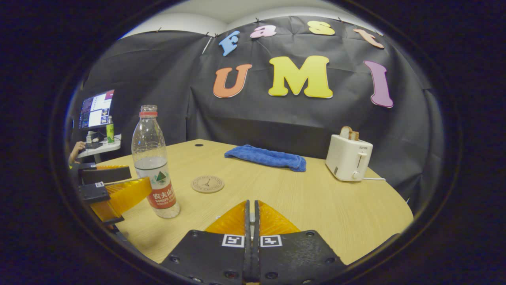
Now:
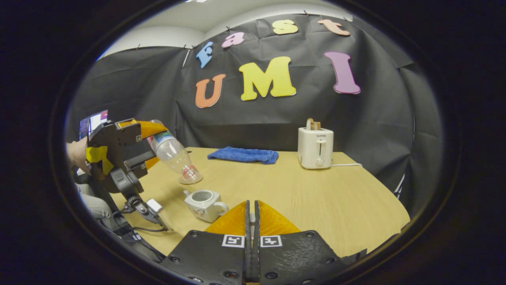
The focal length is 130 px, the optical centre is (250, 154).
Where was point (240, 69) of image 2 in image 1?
[271, 61]
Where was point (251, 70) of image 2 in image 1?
[283, 64]
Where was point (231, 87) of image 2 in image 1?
[257, 79]
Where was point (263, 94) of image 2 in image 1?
[295, 92]
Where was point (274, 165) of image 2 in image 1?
[305, 173]
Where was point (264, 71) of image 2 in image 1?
[299, 67]
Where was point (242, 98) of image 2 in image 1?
[270, 92]
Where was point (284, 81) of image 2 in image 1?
[320, 82]
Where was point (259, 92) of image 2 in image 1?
[291, 88]
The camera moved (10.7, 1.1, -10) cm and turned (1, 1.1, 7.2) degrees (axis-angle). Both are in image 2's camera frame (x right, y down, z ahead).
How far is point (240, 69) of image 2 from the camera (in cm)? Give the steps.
Match in image 1: (271, 61)
Lens distortion: too large to triangulate
Depth ≈ 73.8 cm
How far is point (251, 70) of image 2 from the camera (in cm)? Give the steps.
Match in image 1: (283, 64)
Lens distortion: too large to triangulate
Depth ≈ 70.7 cm
